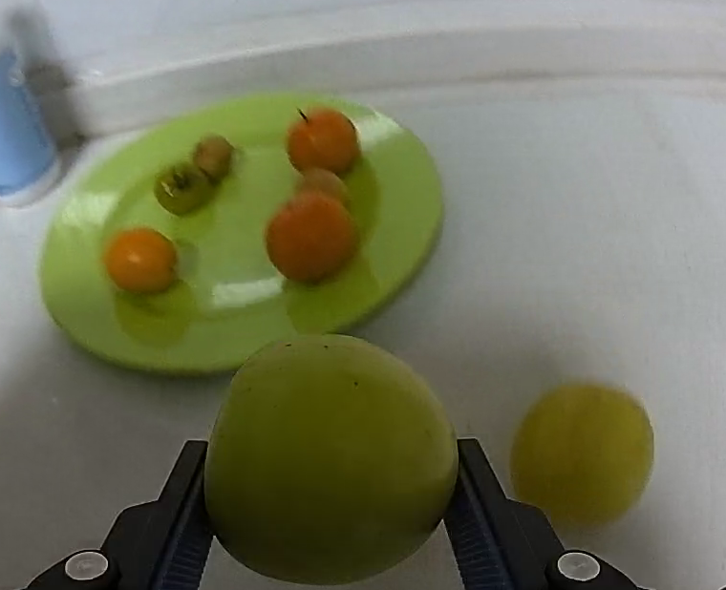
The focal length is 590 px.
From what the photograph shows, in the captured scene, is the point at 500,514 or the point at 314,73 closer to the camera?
the point at 500,514

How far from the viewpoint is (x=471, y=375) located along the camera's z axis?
244 mm

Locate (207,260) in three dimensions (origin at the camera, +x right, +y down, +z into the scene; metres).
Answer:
(-0.081, -0.018, 0.299)

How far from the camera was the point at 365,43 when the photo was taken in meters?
0.39

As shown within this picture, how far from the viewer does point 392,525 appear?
0.09 metres

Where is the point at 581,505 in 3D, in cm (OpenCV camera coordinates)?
(6.9, 6.6, 16.9)

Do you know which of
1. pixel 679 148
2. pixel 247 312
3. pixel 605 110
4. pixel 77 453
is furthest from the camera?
pixel 605 110

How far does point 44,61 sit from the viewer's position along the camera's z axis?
1.236 ft

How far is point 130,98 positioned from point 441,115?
22.8 centimetres

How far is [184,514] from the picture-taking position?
0.300ft

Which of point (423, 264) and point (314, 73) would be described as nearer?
point (423, 264)

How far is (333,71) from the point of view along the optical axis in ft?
1.31

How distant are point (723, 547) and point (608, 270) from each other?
146mm

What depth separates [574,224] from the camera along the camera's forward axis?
30.1 cm

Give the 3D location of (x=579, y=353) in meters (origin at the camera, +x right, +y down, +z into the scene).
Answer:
(0.095, 0.026, 0.246)

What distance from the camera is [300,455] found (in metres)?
0.09

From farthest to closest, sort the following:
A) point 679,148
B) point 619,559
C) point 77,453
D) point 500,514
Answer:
point 679,148 > point 77,453 > point 619,559 > point 500,514

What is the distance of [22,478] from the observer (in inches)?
8.73

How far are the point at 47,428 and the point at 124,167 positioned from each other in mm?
180

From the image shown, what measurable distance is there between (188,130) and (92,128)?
0.11 meters

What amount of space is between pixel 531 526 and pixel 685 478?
6.08 inches

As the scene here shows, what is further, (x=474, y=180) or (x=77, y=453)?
(x=474, y=180)

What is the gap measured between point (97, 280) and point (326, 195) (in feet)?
0.42
